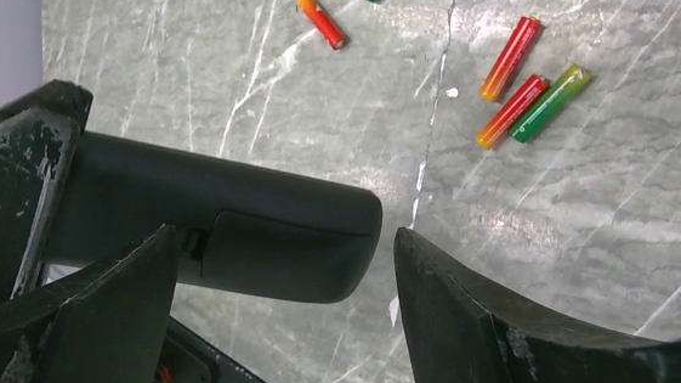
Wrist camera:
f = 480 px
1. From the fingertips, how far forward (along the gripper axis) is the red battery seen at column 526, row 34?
About 12.1 cm along the axis.
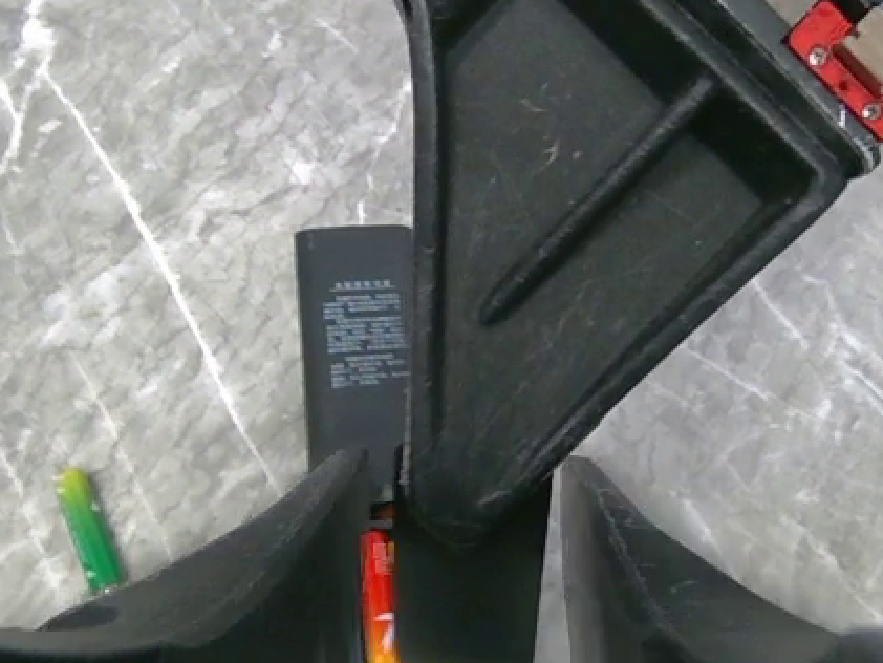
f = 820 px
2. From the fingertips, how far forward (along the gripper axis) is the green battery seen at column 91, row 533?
About 4.5 cm along the axis.
